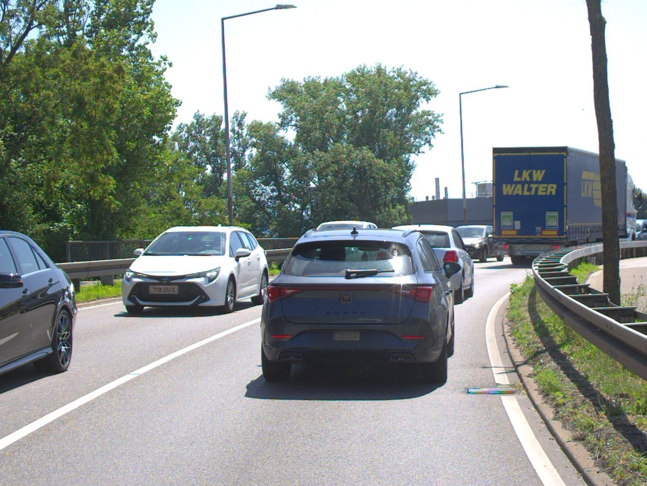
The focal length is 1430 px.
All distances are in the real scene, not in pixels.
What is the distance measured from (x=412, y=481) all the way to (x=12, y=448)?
292cm

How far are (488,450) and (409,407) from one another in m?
2.30

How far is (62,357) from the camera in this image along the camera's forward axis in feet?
47.8

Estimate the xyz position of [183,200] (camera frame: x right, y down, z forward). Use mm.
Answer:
(-4716, -1434, 48271)

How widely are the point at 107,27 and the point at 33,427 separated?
3129 centimetres

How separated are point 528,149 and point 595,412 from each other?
38451mm

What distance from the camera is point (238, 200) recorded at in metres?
48.8

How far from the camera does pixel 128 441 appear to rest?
396 inches

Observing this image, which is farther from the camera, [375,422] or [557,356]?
[557,356]

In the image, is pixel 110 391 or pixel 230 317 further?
pixel 230 317

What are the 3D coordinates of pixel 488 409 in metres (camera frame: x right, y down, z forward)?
(1.34, 1.34, 11.59)

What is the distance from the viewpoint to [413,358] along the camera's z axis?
1222 centimetres

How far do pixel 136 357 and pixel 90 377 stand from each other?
75.4 inches

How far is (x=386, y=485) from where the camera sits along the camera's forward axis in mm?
8251

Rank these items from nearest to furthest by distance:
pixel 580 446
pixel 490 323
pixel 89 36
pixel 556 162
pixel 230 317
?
pixel 580 446 < pixel 490 323 < pixel 230 317 < pixel 89 36 < pixel 556 162

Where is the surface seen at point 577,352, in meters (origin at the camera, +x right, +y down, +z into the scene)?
(2.58, 1.11, 14.52)

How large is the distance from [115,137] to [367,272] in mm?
21822

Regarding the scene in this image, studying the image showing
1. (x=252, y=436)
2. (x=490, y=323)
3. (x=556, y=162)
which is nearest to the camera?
(x=252, y=436)

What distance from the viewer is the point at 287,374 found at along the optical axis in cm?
1311

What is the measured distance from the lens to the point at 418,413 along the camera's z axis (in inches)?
447

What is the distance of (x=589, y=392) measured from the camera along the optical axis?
11.3 metres

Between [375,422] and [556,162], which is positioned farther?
[556,162]

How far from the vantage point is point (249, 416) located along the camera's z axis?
11.2m
